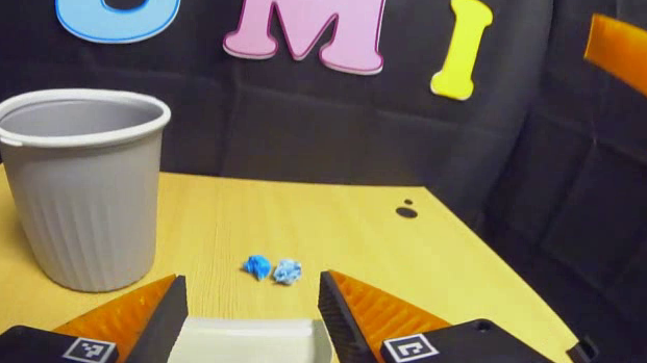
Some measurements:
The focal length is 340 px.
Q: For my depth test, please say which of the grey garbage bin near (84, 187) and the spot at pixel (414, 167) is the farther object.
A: the spot at pixel (414, 167)
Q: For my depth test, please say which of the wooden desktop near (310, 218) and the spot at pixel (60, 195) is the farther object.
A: the wooden desktop near (310, 218)
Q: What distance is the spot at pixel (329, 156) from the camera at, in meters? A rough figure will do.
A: 0.61 meters
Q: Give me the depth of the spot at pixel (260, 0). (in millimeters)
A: 429 millimeters
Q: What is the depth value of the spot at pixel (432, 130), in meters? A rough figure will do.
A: 0.63 meters
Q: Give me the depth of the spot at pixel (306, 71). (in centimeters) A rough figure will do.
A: 51 centimeters
